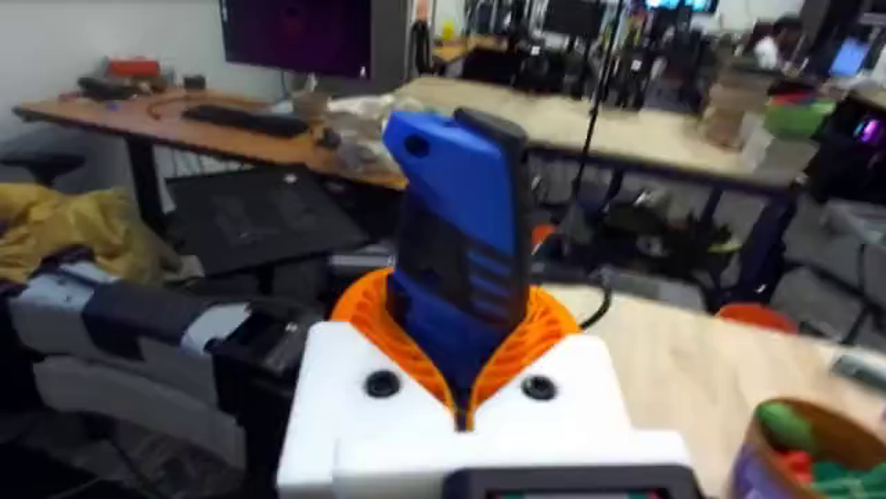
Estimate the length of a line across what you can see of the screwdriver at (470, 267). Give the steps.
Physical span ≈ 4.3 cm
Endpoints: (394, 269), (528, 266)
Span in the image = sqrt((528 - 394)^2 + (269 - 266)^2) = 134 px
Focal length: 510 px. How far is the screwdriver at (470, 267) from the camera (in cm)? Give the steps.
Distance = focal length * physical span / span in the image = 510 * 4.3 / 134 = 16.4 cm
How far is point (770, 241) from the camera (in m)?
1.844
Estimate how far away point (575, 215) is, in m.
1.217
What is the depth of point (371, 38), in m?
1.650
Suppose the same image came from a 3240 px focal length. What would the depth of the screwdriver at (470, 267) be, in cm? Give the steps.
Distance = focal length * physical span / span in the image = 3240 * 4.3 / 134 = 104.0 cm
